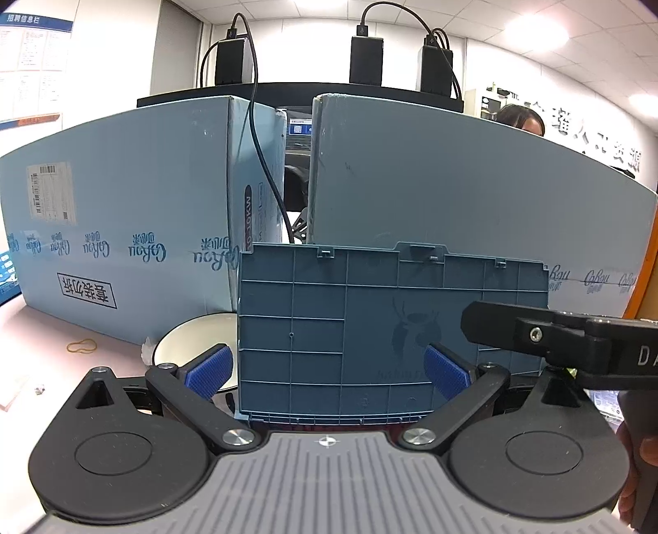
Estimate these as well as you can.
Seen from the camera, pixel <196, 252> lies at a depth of 0.270 m.
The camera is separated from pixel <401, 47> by 3.043 m.
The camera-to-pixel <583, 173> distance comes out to 0.223 m.
